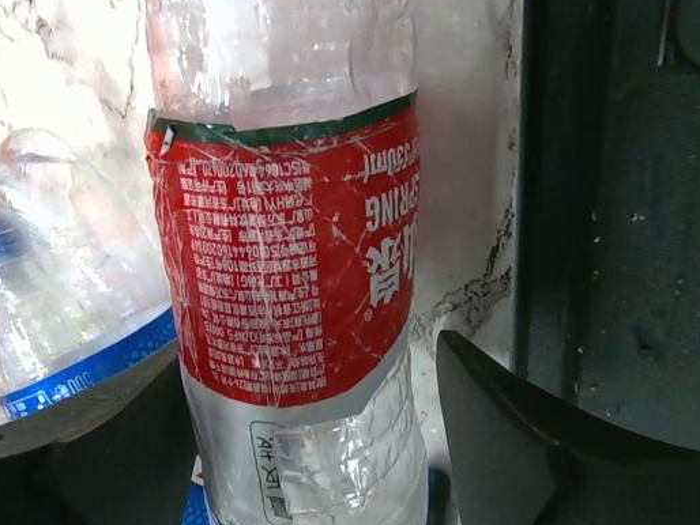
Which object has the greater depth, point (142, 278) or point (406, 216)? Tell me briefly. -> Of point (142, 278) and point (406, 216), the one sitting further away is point (142, 278).
Okay, how far behind point (239, 140) does point (168, 454) sit? Tell me briefly. -> With point (239, 140) set to zero depth, point (168, 454) sits at 32 mm.
Out of point (471, 75) and point (292, 420), which one is the farther away? Tell me briefly. -> Seen from the camera, of point (471, 75) and point (292, 420) the further one is point (471, 75).
